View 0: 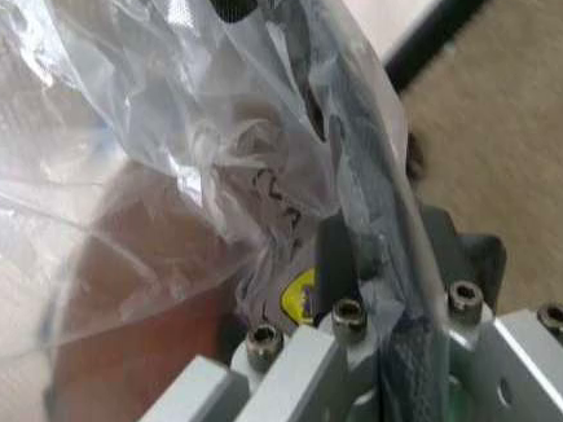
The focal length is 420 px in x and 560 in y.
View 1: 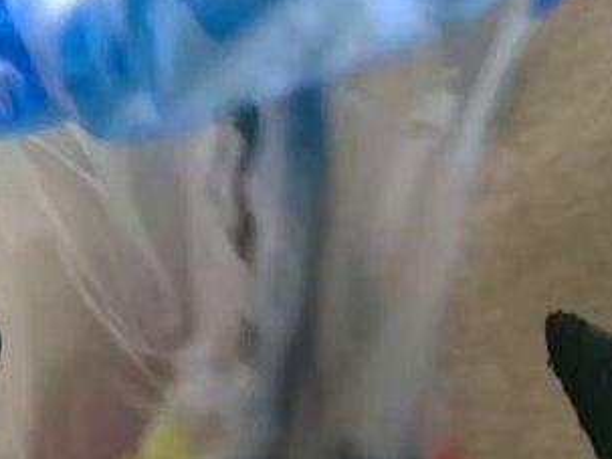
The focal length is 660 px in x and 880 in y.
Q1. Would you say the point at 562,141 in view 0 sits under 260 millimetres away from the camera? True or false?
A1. False

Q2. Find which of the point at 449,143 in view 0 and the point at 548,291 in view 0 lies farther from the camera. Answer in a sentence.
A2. Between the point at 449,143 in view 0 and the point at 548,291 in view 0, the object deeper in the scene is the point at 449,143 in view 0.

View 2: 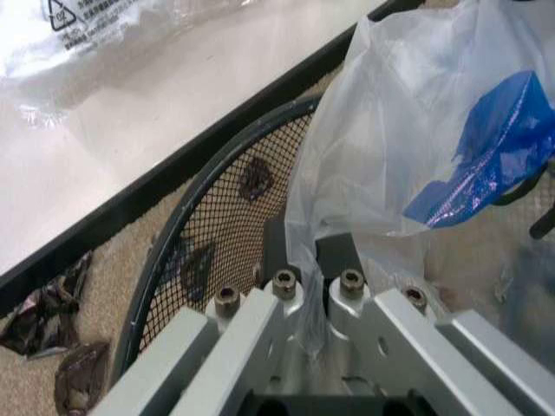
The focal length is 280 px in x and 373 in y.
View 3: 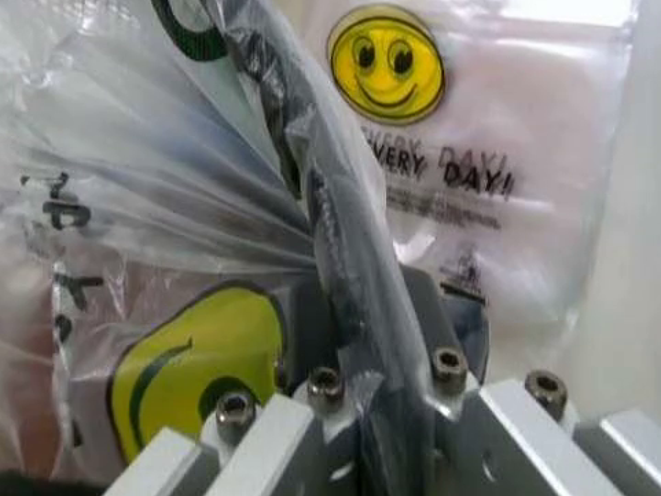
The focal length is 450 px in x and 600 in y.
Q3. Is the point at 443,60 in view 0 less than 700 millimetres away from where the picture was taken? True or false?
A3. True

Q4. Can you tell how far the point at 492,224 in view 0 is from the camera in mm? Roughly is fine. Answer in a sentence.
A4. Relative to the camera, the point at 492,224 in view 0 sits at a depth of 406 millimetres.

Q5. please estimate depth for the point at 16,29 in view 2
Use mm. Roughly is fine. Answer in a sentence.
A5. Measured from the camera, the point at 16,29 in view 2 is 210 millimetres away.

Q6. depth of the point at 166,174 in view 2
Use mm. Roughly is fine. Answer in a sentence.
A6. The photo places the point at 166,174 in view 2 at a depth of 429 millimetres.

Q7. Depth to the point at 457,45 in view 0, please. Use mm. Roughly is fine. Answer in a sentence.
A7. From where the picture was taken, the point at 457,45 in view 0 is about 469 millimetres away.

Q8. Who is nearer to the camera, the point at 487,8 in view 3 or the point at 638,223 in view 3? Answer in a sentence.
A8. For the point at 487,8 in view 3 versus the point at 638,223 in view 3, closer to the camera is the point at 487,8 in view 3.

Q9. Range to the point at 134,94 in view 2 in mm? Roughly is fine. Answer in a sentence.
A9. The point at 134,94 in view 2 is at a depth of 335 millimetres.

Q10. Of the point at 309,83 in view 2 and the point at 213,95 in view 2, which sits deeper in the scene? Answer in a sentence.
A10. Ranking the point at 309,83 in view 2 and the point at 213,95 in view 2 by depth, the farther comes out as the point at 309,83 in view 2.

